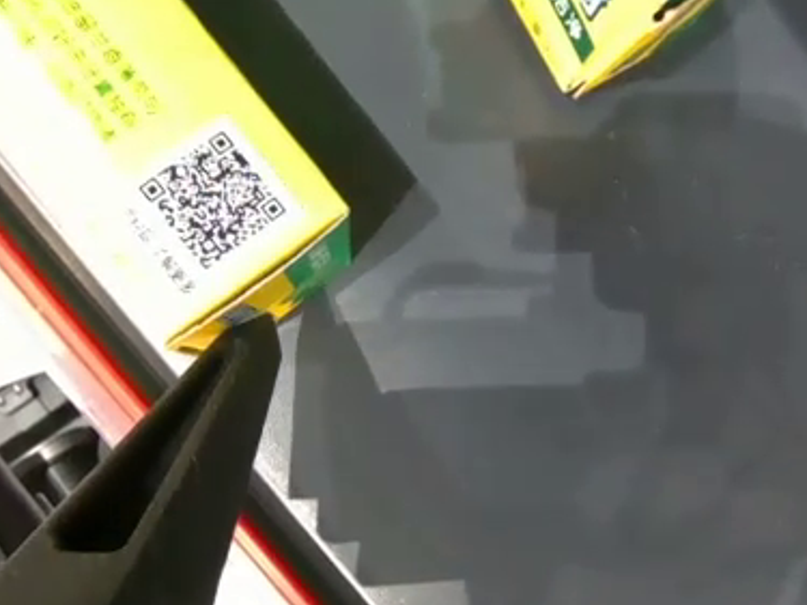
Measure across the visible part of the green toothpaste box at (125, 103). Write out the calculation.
True size ≈ 3.4 cm
Edges: (24, 185), (210, 35)
Apparent size = √((210 - 24)² + (185 - 35)²) = 239 px
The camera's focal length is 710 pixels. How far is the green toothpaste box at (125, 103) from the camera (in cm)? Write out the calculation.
Depth = focal length · true size / apparent size = 710 · 3.4 / 239 = 10.1 cm
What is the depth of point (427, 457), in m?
0.160
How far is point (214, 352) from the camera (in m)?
0.110
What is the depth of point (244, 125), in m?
0.104
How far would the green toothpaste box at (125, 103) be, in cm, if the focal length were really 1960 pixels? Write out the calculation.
Depth = focal length · true size / apparent size = 1960 · 3.4 / 239 = 27.9 cm
